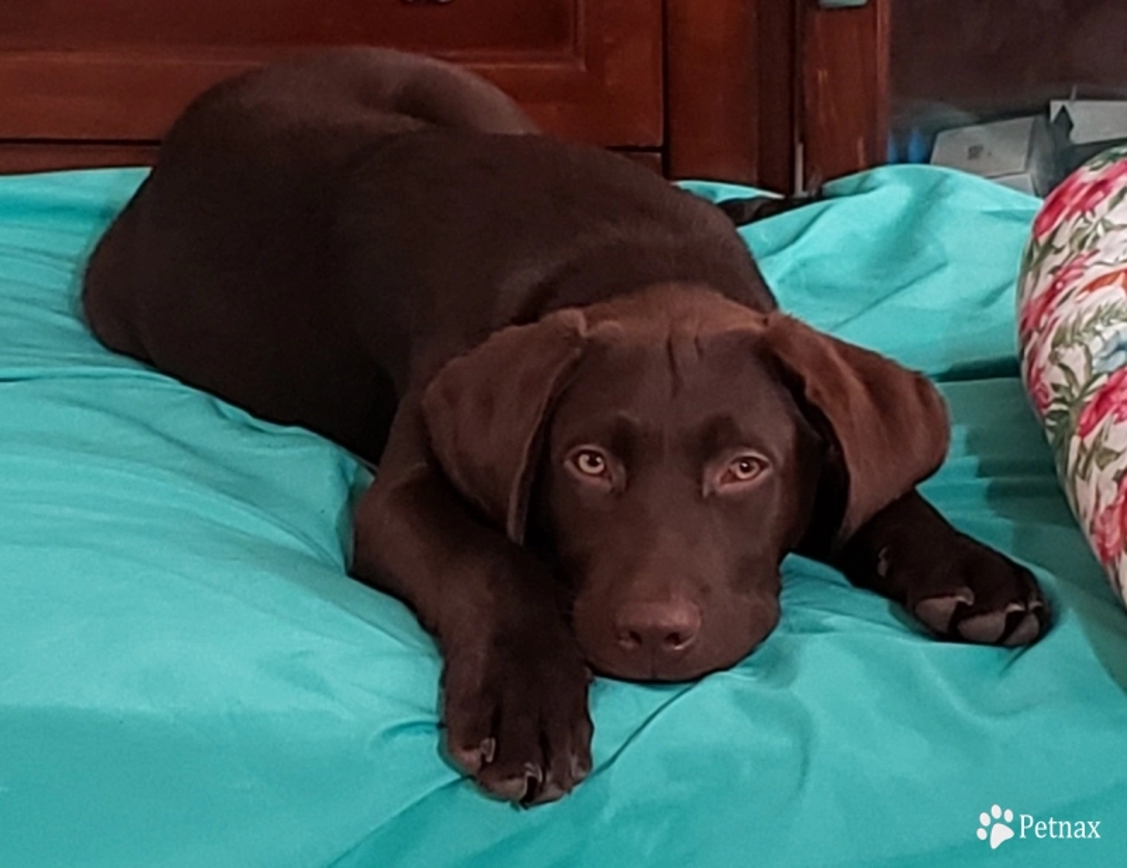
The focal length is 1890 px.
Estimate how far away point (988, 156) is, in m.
3.16
